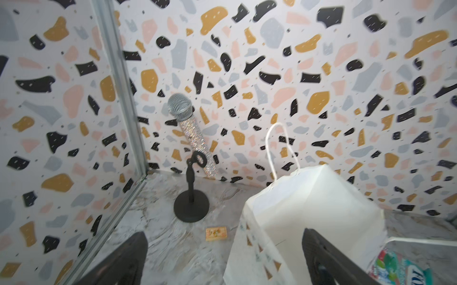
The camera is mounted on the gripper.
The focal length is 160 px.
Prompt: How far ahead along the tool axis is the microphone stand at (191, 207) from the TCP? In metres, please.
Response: 0.319 m

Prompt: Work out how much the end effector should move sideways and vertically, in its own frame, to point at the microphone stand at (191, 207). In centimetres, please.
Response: left by 10.5 cm and down by 29.1 cm

